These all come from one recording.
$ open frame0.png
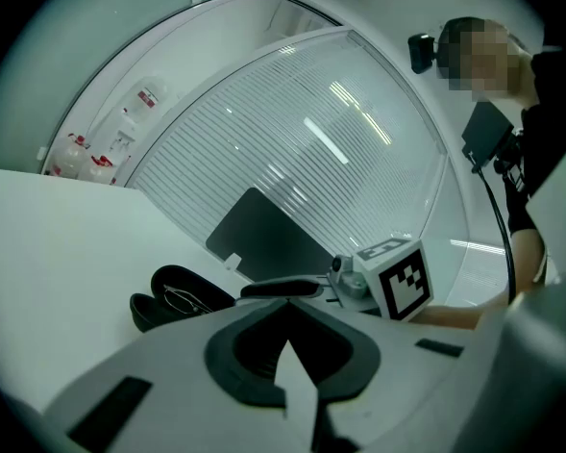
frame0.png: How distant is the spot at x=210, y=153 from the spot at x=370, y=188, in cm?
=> Approx. 62.6 cm
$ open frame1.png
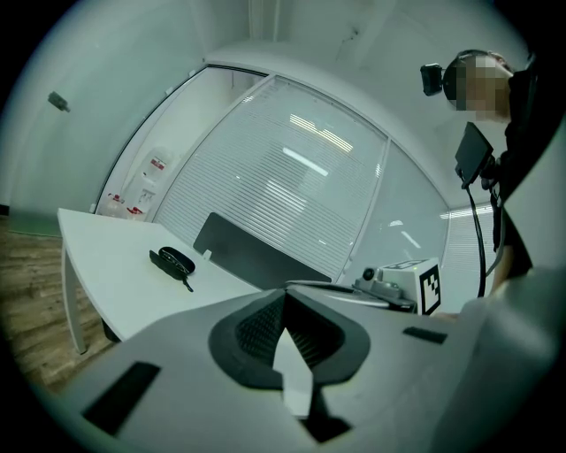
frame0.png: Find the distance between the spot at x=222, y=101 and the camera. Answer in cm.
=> Approx. 39.8 cm
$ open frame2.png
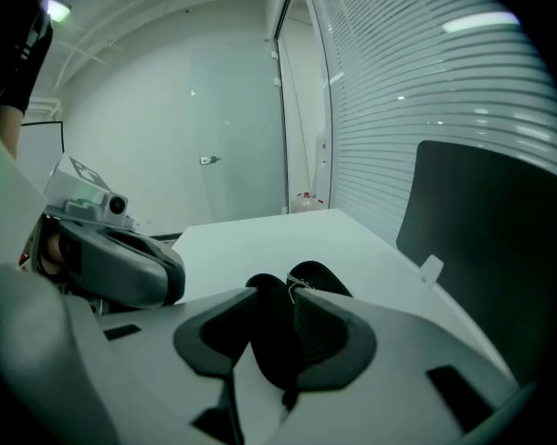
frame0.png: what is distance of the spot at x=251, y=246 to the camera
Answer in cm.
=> Approx. 42.3 cm
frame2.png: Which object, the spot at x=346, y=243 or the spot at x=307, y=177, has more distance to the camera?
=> The spot at x=307, y=177
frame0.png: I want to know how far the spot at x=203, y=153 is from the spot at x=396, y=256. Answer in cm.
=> Approx. 52.8 cm
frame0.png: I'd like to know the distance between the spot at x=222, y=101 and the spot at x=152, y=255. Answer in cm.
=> Approx. 52.5 cm
